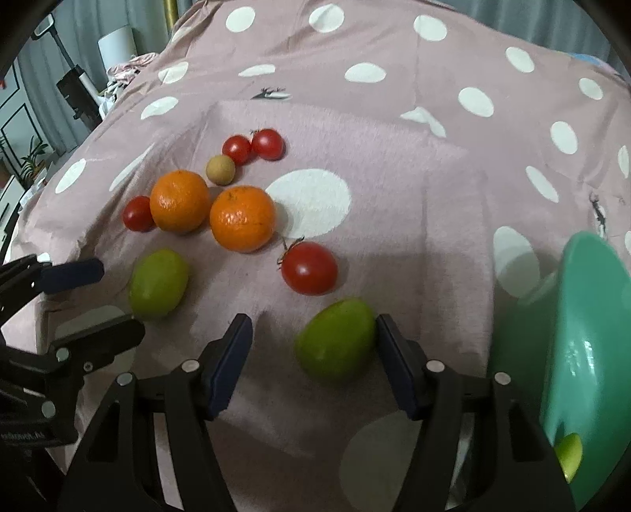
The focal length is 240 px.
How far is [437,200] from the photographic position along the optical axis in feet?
0.515

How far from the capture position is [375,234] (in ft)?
0.514

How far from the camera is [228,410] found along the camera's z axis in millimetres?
103

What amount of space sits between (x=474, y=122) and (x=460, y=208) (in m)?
0.250

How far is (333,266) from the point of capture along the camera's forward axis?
12.8cm

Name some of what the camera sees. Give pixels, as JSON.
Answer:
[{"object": "green bowl", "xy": [592, 335]}, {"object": "plant", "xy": [32, 158]}, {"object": "green fruit", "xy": [570, 455]}]

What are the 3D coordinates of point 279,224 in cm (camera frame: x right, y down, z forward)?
(-2.6, -2.3, 16.7)

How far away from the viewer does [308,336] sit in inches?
4.05

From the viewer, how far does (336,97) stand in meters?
0.268

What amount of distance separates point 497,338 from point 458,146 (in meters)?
0.170

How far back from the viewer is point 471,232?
130 mm

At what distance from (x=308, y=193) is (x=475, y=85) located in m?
0.398

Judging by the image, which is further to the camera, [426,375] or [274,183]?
[274,183]

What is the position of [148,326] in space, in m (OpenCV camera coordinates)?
(-0.110, 0.045, 0.125)

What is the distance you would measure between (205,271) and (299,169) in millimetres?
113

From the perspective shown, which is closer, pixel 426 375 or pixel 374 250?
pixel 426 375

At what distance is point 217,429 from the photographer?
0.309 feet

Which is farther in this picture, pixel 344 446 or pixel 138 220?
pixel 138 220
